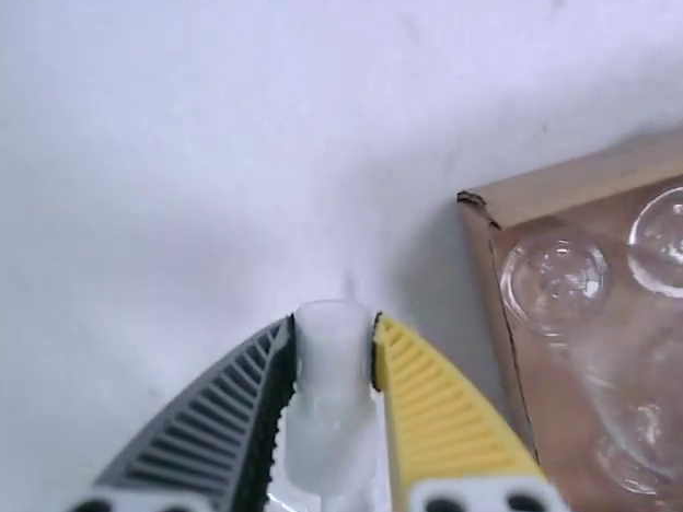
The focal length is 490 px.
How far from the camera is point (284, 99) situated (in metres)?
0.171

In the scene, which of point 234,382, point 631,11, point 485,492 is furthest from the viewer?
point 631,11

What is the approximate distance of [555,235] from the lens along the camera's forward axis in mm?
172

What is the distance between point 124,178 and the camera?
0.588 ft

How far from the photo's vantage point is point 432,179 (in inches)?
6.82

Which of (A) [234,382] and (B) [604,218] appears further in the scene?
(B) [604,218]

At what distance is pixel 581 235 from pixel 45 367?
8.14 inches

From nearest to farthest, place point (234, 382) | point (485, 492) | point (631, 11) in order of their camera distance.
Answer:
point (485, 492) → point (234, 382) → point (631, 11)

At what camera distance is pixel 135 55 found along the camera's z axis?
0.561ft

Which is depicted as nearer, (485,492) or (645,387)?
(485,492)

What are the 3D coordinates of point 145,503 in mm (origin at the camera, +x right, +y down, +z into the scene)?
(-30, 38, 77)

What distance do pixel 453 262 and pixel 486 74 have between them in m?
0.064

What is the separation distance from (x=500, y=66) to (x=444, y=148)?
1.24 inches

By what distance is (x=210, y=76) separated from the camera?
0.171 metres

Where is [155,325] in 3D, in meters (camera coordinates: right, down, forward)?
(-0.071, 0.027, 0.189)

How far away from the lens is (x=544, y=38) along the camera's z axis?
0.161m

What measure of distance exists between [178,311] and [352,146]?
0.090 meters

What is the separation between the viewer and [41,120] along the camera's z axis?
0.177 metres

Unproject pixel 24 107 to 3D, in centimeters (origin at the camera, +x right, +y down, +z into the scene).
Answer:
(-11.3, -5.3, 17.6)

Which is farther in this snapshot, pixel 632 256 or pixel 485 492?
pixel 632 256

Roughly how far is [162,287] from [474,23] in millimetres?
143

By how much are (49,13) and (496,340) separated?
0.194 meters

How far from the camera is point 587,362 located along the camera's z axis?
0.179 m
